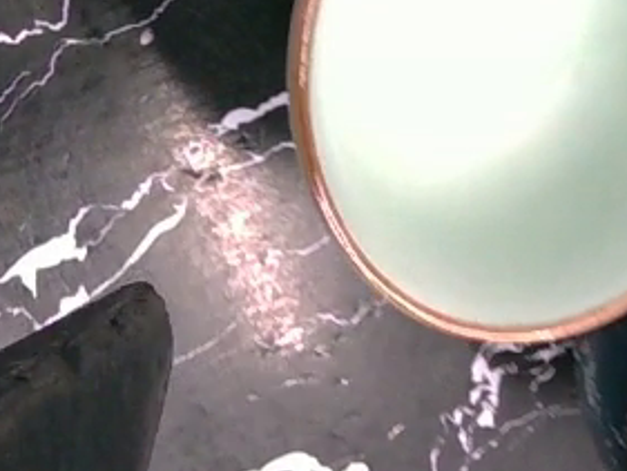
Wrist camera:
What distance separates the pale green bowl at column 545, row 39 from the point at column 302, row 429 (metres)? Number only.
0.124
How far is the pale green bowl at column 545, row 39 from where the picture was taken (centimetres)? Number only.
22.9
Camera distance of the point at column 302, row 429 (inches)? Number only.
10.7
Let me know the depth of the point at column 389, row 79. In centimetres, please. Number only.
22.0
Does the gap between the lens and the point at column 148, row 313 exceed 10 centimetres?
Yes.
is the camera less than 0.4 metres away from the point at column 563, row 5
Yes.
